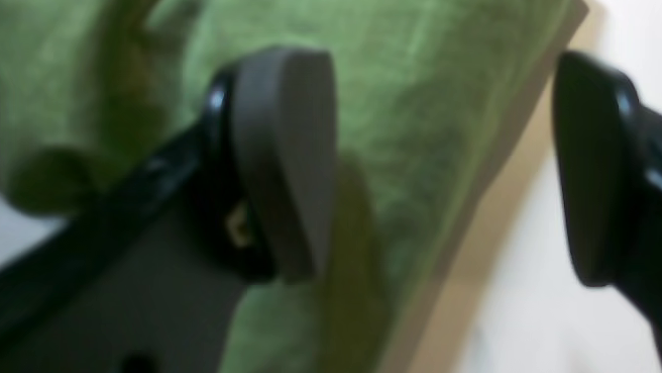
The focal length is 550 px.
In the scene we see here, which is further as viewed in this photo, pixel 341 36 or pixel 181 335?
pixel 341 36

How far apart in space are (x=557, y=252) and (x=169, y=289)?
13.6cm

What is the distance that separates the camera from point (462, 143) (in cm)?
13.4

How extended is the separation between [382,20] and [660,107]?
113 mm

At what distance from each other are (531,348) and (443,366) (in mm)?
29

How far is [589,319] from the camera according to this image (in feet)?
0.55

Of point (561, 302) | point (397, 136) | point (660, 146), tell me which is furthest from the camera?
point (561, 302)

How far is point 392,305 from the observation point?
0.14 m

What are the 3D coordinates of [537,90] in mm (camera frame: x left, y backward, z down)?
(-74, -187, -34)

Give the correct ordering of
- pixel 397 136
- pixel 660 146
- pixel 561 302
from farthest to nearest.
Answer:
pixel 561 302 → pixel 397 136 → pixel 660 146

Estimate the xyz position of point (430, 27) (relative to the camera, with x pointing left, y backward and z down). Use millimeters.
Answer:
(-23, -126, -37)

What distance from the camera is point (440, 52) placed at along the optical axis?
0.13 meters

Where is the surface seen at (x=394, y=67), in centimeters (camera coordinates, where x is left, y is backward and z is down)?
(-1.5, -12.7, -2.8)

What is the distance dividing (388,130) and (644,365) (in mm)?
113

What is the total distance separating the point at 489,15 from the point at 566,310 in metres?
0.10

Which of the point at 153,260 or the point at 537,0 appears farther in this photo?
the point at 537,0

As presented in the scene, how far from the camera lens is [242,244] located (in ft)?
0.31

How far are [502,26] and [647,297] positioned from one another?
0.08 m

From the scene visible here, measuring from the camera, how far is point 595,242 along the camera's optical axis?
0.09 meters

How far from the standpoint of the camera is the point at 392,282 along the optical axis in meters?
0.14

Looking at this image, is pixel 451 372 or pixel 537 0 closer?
pixel 537 0

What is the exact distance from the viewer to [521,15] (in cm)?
13.4

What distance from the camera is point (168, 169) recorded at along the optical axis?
85 mm
